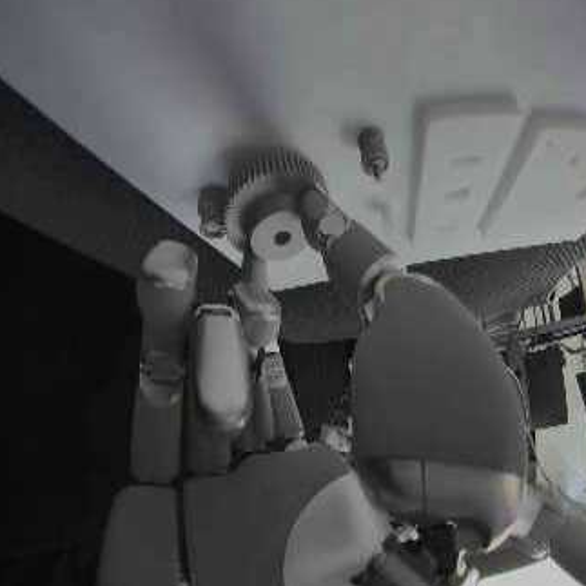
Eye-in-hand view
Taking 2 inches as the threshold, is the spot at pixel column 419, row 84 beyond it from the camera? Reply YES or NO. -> YES
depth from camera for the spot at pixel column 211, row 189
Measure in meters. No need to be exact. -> ~0.14 meters
